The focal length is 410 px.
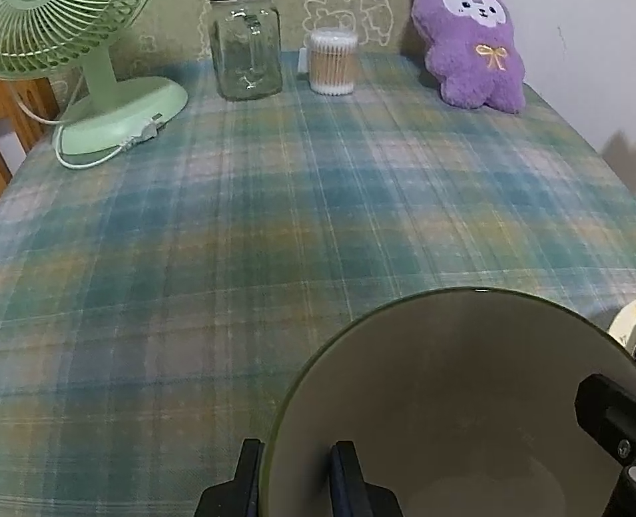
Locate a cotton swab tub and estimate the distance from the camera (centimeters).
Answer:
[331, 59], 42.7 centimeters

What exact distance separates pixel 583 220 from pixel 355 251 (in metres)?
0.23

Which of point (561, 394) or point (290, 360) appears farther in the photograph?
point (290, 360)

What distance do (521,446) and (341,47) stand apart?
42.1cm

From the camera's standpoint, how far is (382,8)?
501 mm

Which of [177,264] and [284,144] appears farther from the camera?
[284,144]

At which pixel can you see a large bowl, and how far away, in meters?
[457,413], 0.135 meters

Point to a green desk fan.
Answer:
(50,14)

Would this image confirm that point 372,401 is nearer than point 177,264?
Yes

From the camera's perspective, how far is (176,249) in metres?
0.28

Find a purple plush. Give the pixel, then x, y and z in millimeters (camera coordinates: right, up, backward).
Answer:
[474, 46], at (186, 263, -422)

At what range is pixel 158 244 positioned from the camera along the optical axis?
282 millimetres

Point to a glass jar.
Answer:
(243, 39)

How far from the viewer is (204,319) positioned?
23.7 cm

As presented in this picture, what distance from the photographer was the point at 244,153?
364mm

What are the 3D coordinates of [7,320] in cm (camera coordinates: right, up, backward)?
(-22.6, -3.3, -23.4)

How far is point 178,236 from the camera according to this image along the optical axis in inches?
11.34

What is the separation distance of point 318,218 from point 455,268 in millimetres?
104

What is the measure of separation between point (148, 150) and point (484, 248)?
1.044 feet

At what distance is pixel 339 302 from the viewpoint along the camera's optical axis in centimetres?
24.7

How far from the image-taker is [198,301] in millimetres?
246

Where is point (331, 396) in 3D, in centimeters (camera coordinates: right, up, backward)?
(0.4, -4.0, -11.3)
